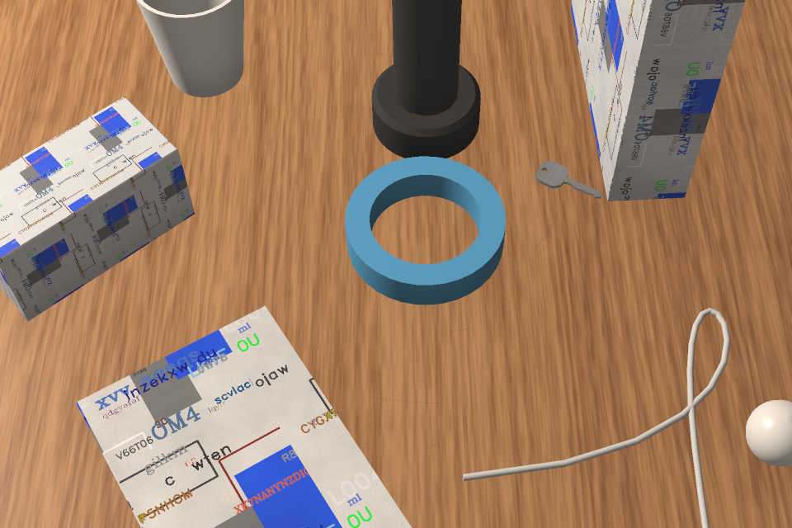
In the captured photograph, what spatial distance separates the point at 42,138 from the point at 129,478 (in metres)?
0.298

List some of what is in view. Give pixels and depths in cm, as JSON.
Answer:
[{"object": "key", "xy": [560, 177], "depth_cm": 83.7}, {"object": "ball", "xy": [771, 432], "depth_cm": 68.4}]

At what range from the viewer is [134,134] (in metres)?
0.775

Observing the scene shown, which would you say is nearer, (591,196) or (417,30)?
(417,30)

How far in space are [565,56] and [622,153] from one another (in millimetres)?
154

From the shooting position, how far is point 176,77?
2.880 ft

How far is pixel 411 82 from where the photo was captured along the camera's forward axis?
2.641 feet

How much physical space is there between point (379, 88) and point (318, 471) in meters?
0.292

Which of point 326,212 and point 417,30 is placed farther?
point 326,212

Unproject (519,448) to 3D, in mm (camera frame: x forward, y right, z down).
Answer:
(720, 76, 114)

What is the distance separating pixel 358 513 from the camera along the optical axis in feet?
2.248

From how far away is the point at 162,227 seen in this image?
81.1 centimetres

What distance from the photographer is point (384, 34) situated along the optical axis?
925 millimetres

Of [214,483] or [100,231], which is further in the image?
[100,231]

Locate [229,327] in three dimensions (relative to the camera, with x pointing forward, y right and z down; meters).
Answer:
(0.759, -0.108, 0.042)

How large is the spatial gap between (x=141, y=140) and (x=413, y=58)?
0.190 metres

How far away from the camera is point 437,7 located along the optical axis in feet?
2.445

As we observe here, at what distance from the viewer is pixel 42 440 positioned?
728mm
